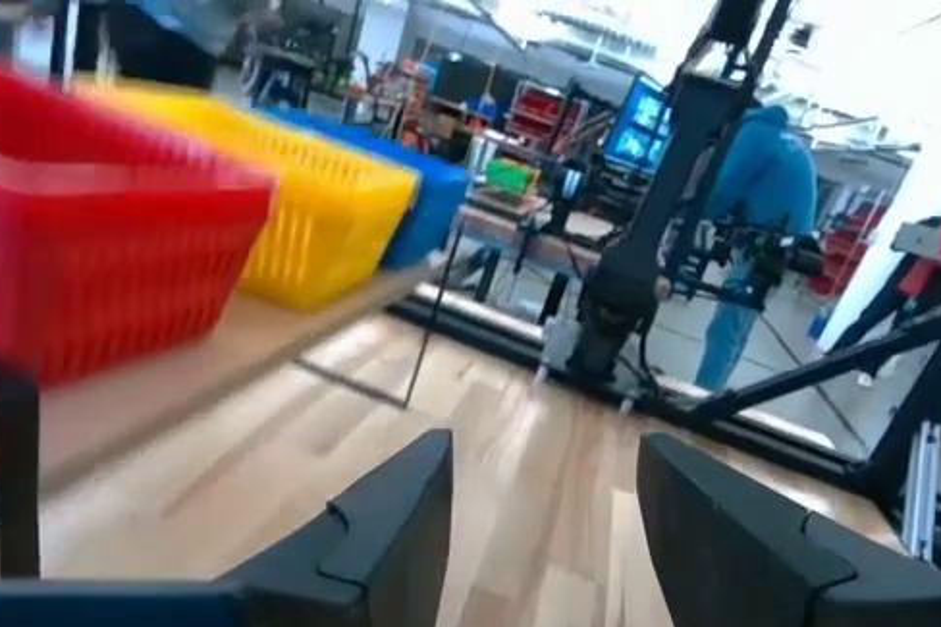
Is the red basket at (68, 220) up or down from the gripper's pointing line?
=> Up.
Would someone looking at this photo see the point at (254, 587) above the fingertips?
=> No.
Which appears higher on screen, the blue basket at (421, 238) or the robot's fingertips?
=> The blue basket at (421, 238).
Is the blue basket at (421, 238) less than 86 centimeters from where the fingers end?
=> Yes.
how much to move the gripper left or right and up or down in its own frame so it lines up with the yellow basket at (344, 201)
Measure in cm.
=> Left 8.3 centimeters and up 2.3 centimeters.
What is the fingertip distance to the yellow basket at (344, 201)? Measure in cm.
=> ~21.6 centimeters.
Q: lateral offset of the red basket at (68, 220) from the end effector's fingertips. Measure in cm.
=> Left 12.3 centimeters.
